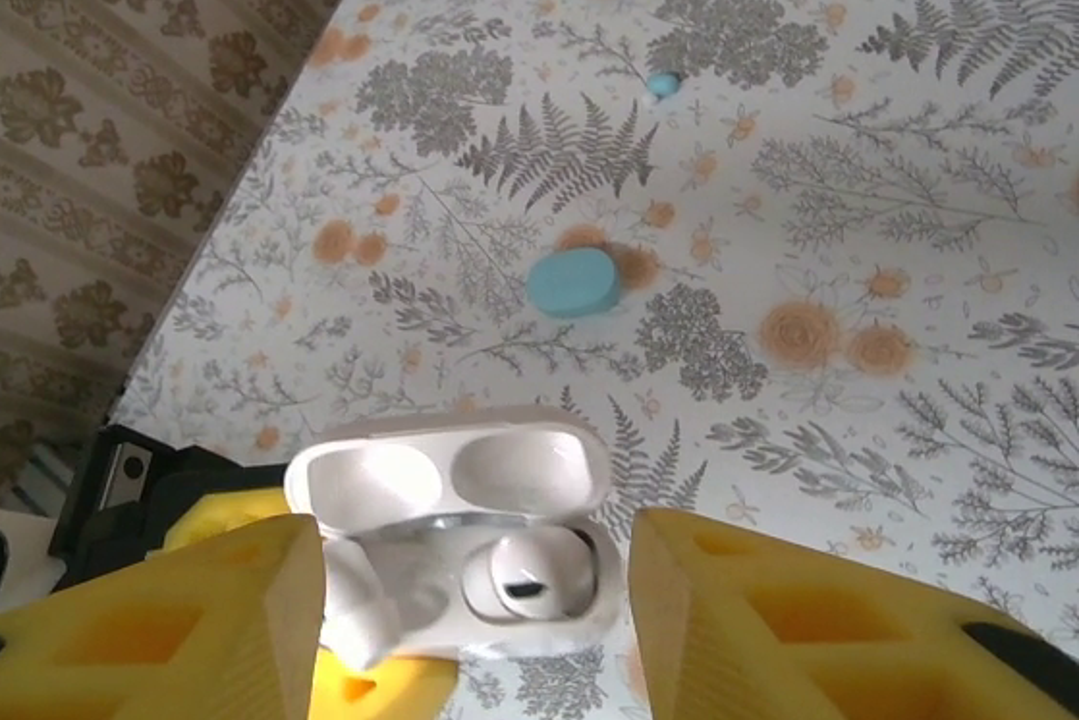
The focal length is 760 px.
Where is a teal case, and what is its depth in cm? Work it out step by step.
Position in the image: (574, 282)
Edges: (525, 282), (620, 282)
Size in pixels = 620 - 525 = 95 px
Physical size ≈ 6.2 cm
Distance = focal length * physical size / size in pixels = 760 * 6.2 / 95 = 49.6 cm
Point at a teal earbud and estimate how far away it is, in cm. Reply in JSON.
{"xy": [664, 85], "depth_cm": 52.3}
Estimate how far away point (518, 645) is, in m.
0.13
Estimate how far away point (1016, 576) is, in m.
0.34
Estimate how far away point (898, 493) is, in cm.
37.3
